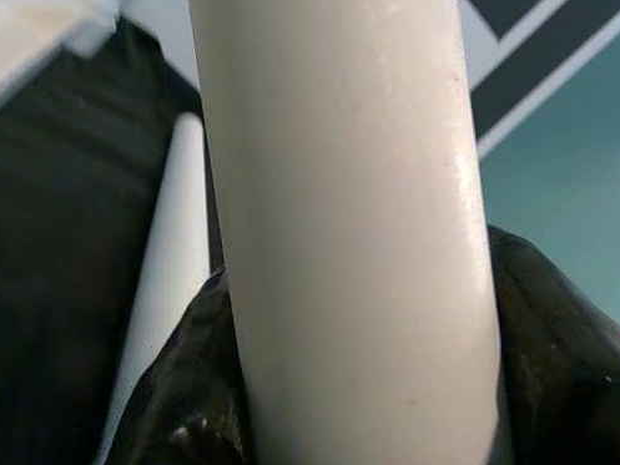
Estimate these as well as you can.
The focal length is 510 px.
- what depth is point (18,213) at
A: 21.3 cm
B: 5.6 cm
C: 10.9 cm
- A: 21.3 cm
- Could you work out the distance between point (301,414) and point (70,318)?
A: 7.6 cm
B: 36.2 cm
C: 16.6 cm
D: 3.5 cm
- C: 16.6 cm
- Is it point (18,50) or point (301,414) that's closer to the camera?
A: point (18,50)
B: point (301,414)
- B: point (301,414)
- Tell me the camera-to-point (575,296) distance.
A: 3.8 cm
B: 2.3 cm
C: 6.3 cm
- C: 6.3 cm
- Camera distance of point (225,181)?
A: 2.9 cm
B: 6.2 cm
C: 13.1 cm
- B: 6.2 cm
